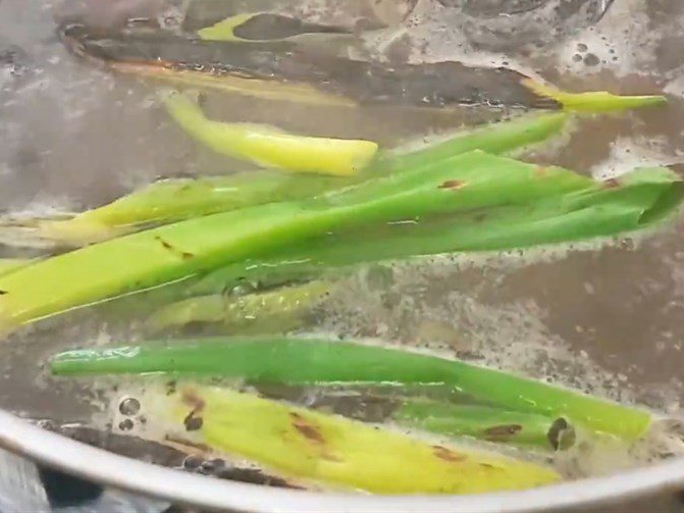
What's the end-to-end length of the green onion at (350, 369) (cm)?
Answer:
About 15 cm
